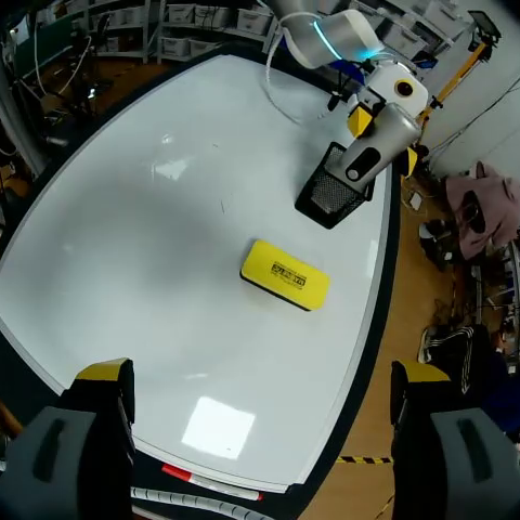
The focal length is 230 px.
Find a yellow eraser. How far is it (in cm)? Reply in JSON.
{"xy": [270, 268], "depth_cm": 27.3}
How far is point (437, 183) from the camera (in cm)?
201.0
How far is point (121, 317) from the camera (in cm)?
23.3
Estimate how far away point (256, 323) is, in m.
0.274
